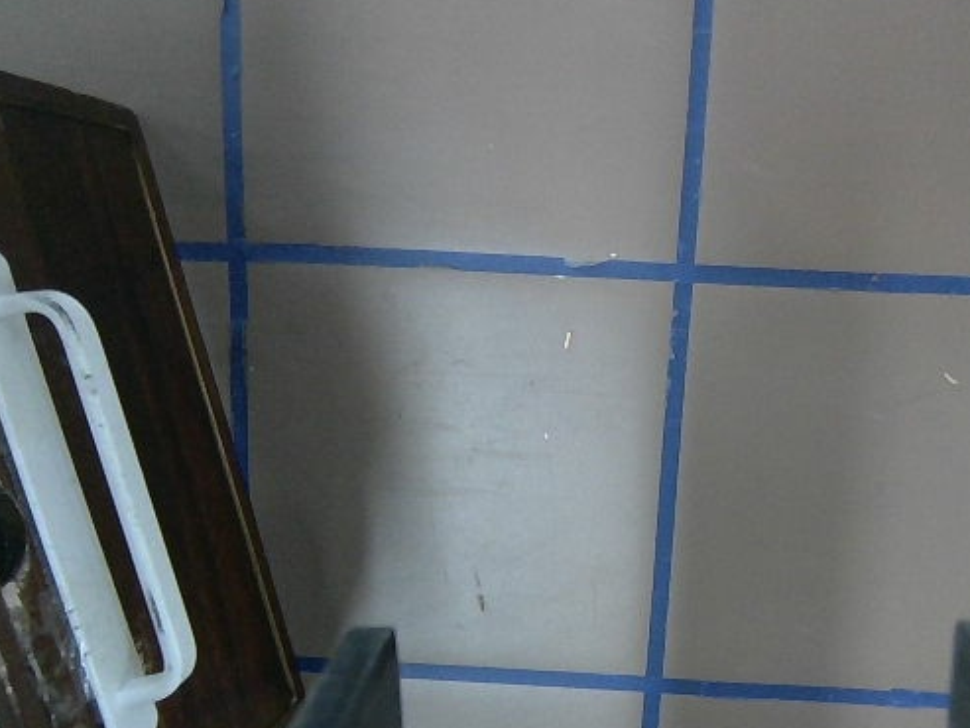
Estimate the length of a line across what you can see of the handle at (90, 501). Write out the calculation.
Real size ≈ 16.2 cm
Endpoints: (20, 293), (157, 699)
Apparent size = √((157 - 20)² + (699 - 293)²) = 428 px
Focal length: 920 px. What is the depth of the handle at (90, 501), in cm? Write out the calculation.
Distance from the camera = focal length · real size / apparent size = 920 · 16.2 / 428 = 34.8 cm
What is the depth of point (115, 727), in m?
0.35
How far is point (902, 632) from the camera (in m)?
0.52
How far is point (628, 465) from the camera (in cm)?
50.5
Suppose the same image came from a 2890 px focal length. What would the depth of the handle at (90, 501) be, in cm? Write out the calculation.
Distance from the camera = focal length · real size / apparent size = 2890 · 16.2 / 428 = 109.4 cm
